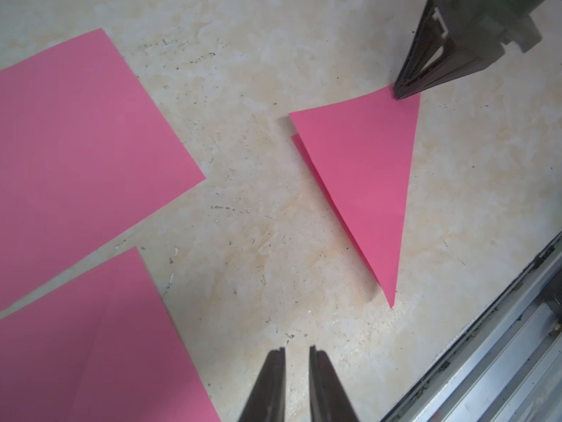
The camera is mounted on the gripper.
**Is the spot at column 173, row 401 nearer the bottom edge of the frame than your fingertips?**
Yes.

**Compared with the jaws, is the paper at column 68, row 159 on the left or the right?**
Left.

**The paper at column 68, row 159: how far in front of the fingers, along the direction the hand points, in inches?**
5.6 in.

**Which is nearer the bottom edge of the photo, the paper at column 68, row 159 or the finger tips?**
The finger tips.

